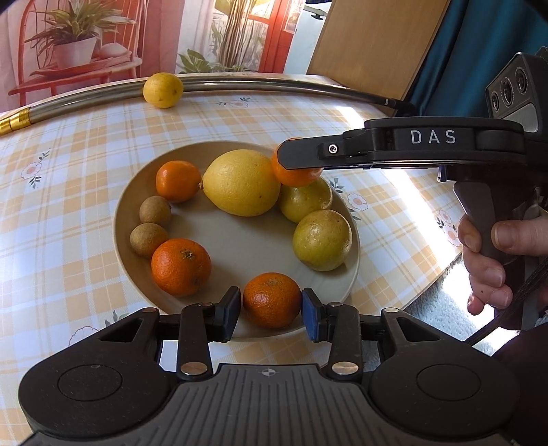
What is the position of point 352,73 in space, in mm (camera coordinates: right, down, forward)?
(254, -481, 646)

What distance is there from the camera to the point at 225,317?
0.342ft

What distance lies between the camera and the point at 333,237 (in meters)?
0.177

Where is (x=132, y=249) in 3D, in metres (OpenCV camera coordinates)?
(-0.092, 0.012, 0.156)

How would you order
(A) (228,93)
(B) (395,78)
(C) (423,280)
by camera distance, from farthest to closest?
1. (B) (395,78)
2. (A) (228,93)
3. (C) (423,280)

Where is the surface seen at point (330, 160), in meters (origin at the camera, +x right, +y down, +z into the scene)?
(0.034, -0.040, 0.137)

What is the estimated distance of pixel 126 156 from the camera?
0.242 meters

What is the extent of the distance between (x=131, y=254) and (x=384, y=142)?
16.1 centimetres

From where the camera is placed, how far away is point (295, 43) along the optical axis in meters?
0.814

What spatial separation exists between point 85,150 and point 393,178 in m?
0.415

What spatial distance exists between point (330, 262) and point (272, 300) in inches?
2.69

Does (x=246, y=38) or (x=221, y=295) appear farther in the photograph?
(x=246, y=38)

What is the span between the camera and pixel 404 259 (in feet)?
0.799

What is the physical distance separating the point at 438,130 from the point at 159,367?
13.2 cm

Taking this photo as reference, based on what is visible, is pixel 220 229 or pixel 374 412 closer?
pixel 374 412

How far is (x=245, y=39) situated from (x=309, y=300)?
2.761ft

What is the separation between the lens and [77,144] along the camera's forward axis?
236 millimetres

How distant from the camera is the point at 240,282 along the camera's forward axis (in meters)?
0.180

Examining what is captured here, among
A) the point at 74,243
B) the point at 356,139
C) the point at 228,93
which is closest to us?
the point at 356,139

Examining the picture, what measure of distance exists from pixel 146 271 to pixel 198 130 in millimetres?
214

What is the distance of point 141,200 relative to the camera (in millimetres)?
185

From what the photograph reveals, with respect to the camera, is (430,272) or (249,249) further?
(430,272)

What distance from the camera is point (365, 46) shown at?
56.8cm
